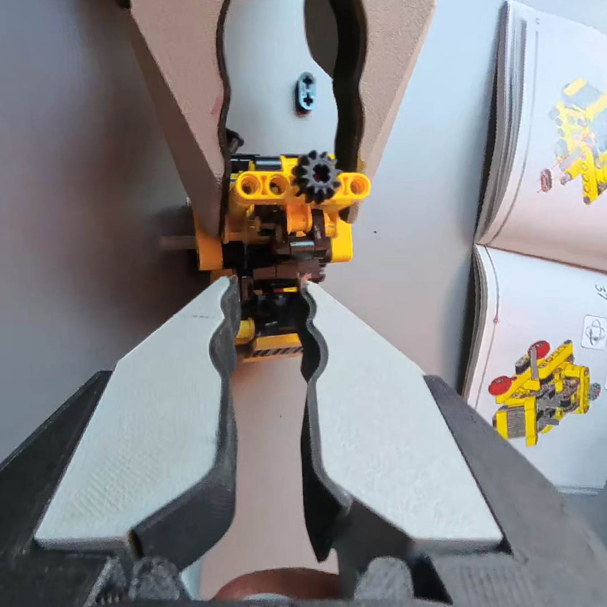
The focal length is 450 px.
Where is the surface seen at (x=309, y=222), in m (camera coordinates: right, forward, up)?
(0.001, 0.136, 0.024)

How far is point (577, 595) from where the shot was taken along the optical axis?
0.193ft

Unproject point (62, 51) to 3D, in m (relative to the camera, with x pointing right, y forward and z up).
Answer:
(-0.091, 0.166, 0.093)

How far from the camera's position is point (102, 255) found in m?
0.169

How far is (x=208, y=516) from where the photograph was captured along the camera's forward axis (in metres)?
0.068

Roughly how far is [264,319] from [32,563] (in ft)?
0.330

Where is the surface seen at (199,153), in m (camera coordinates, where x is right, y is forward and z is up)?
(-0.030, 0.124, 0.041)

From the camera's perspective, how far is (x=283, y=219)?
0.446 ft

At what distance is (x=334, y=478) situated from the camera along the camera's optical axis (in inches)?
2.82

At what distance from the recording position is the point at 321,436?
8.0cm

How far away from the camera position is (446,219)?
223mm

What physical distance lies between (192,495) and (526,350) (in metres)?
0.197

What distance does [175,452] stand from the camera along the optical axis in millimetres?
74

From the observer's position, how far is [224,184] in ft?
0.429
